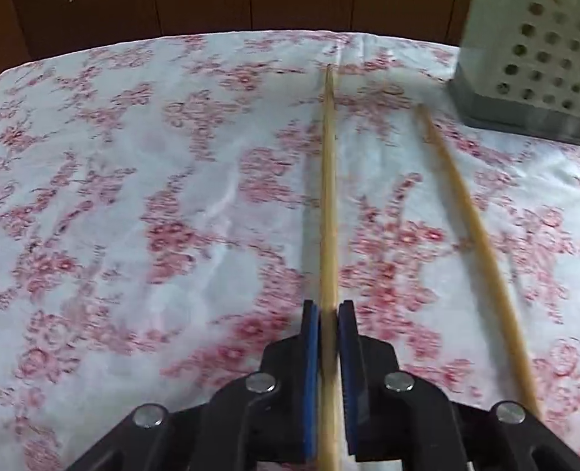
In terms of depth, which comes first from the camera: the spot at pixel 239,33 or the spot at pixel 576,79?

spot at pixel 576,79

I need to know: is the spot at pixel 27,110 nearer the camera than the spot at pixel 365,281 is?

No

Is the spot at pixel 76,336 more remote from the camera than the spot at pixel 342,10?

No

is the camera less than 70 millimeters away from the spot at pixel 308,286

No

